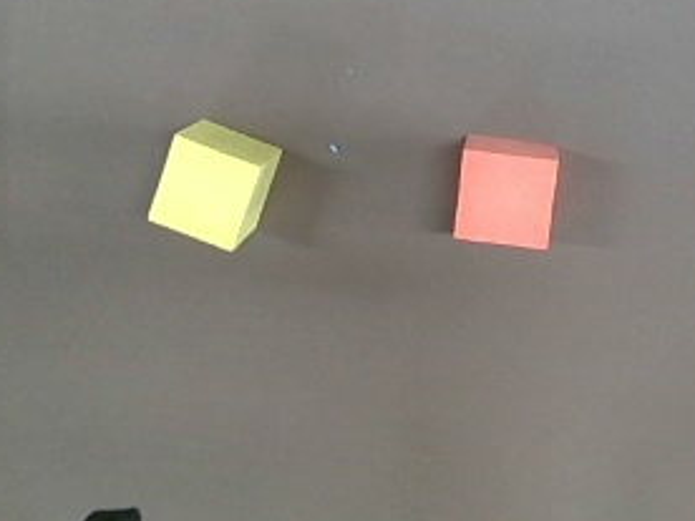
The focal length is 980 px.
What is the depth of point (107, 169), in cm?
69.3
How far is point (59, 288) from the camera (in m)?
0.714
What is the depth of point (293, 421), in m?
0.729
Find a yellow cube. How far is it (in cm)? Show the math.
Pixel: (220, 169)
Edge pixels: (196, 236), (232, 132)
Size in pixels = sqrt((232 - 196)^2 + (236 - 132)^2) = 110 px
Actual size ≈ 7.4 cm
Depth = focal length * actual size / size in pixels = 980 * 7.4 / 110 = 65.9 cm
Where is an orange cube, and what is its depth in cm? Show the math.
Pixel: (509, 177)
Edge pixels: (501, 245), (512, 140)
Size in pixels = sqrt((512 - 501)^2 + (245 - 140)^2) = 106 px
Actual size ≈ 6.9 cm
Depth = focal length * actual size / size in pixels = 980 * 6.9 / 106 = 63.8 cm
